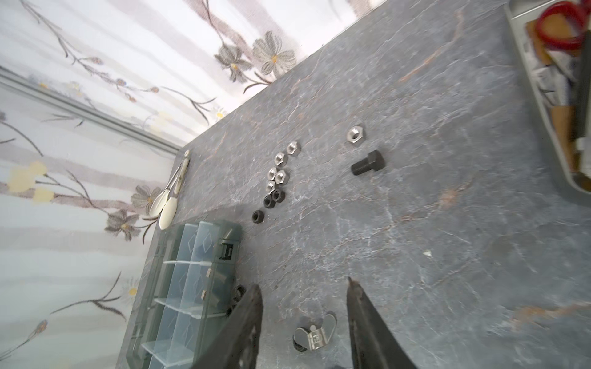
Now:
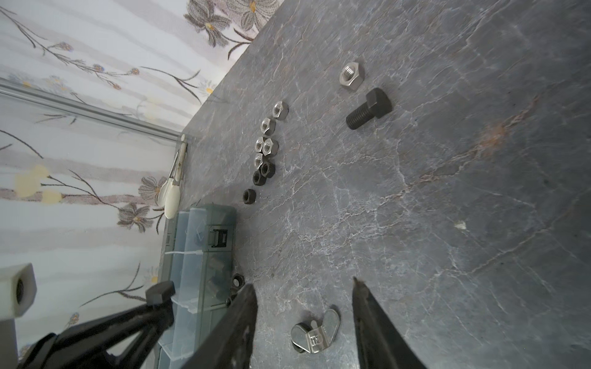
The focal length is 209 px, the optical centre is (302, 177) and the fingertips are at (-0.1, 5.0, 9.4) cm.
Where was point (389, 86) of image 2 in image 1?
[383, 149]
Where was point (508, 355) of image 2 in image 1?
[452, 341]
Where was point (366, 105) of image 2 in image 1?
[367, 160]
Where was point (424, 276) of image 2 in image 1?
[401, 288]
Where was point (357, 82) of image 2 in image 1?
[360, 141]
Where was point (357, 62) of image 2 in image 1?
[361, 127]
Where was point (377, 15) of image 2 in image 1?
[377, 96]
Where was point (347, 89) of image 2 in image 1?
[351, 144]
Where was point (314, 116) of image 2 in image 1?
[323, 159]
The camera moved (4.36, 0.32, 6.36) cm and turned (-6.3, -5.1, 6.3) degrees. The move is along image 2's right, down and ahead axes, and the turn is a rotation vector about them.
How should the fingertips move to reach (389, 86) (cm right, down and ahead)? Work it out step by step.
Same point in image 1: (383, 149)
Lens distortion: small, but non-square pixels can throw off triangulation
Estimated depth ~ 20.0 cm
Right of the camera ~ 8.2 cm
Down from the camera ~ -8.1 cm
Offset = (right, down, depth) - fingertips = (8.2, -8.1, 20.0) - (-0.1, 5.0, 9.4) = (8.3, -13.1, 10.6) cm
Between the fingers? no
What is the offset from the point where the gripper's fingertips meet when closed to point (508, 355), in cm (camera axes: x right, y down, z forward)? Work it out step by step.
Same point in image 1: (452, 341)
Lens distortion: small
Corrected for the turn = (452, 341) rotated by (6.3, 5.1, -6.3) degrees = (486, 299)
Disparity in y = 299 - 355 = -56 px
Pixels from centre = 299 - 177 = 122 px
Depth = (focal length * move down - pixels from centre * move ahead) / disparity = (209 * 0.32 - 122 * 6.36) / (-56) = (66.88 - 775.92) / (-56) = -709.04 / (-56) = 12.7 cm
Right of the camera ~ 12.5 cm
Down from the camera ~ 10.2 cm
Offset = (right, down, depth) - fingertips = (12.5, 10.2, 12.7) - (-0.1, 5.0, 9.4) = (12.6, 5.2, 3.3) cm
Between the fingers? no
